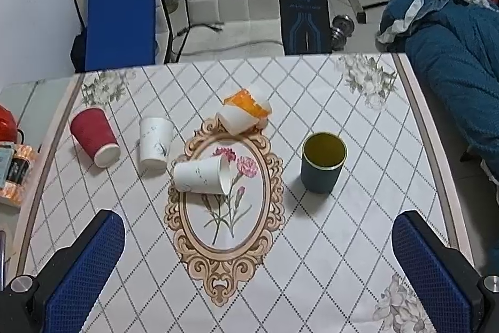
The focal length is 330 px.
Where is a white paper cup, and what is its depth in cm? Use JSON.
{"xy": [201, 176], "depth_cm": 55.6}
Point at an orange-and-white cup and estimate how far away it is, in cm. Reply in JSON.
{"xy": [245, 109], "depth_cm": 63.7}
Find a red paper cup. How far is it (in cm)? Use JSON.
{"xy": [94, 137], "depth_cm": 61.4}
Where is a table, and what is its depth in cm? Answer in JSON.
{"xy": [314, 291], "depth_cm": 48.1}
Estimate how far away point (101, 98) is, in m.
0.767
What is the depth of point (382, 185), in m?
0.590
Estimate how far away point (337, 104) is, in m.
0.717
